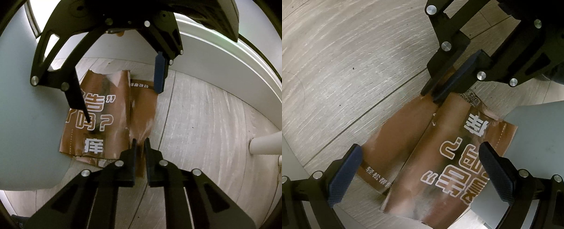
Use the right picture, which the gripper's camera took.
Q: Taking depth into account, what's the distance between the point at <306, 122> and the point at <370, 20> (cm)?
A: 13.6 cm
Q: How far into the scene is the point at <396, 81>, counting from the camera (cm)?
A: 14.4 cm
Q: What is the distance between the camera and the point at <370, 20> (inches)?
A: 5.2 in
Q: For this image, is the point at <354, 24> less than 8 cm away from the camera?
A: No
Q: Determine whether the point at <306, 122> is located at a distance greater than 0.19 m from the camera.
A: No
